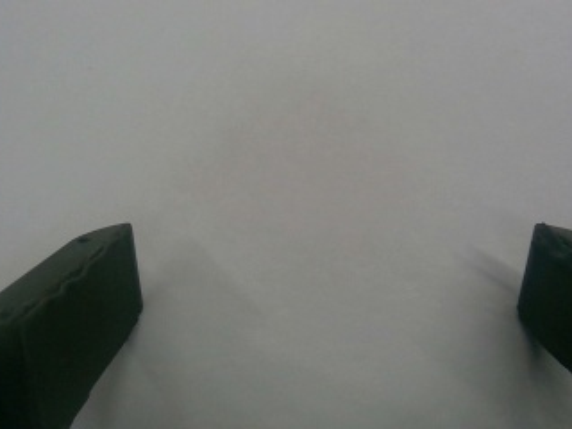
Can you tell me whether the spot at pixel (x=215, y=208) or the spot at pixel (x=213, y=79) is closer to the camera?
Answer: spot at pixel (x=215, y=208)
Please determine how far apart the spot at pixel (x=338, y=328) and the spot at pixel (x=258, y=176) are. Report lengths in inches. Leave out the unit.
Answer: 1.9
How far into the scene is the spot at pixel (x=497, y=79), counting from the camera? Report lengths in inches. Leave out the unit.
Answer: 5.0
